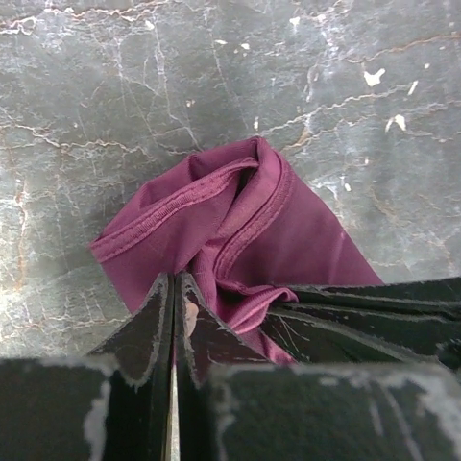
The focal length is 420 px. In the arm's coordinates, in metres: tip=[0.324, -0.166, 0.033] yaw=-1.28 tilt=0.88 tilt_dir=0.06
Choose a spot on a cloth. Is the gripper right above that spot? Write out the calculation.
Cloth: at (226, 220)
Going straight down, the gripper lands at: (161, 275)
Offset right in the picture ≈ 0.019 m
Offset up in the picture ≈ 0.022 m
Picture right, in the arm's axes = (cos(yaw), sin(yaw)) = (cos(-1.28), sin(-1.28)) = (0.287, -0.958)
Picture up, in the arm's axes = (-sin(yaw), cos(yaw)) = (0.958, 0.287)
Move = offset right × picture right + offset up × picture up = 0.019 × (0.287, -0.958) + 0.022 × (0.958, 0.287) = (0.027, -0.012) m
New position = tip + move = (0.324, -0.166) + (0.027, -0.012) = (0.351, -0.178) m
Length of the move = √(0.027² + (-0.012)²) = 0.030 m
Lined up (within 0.02 m)? 0.030 ≥ 0.02, so no
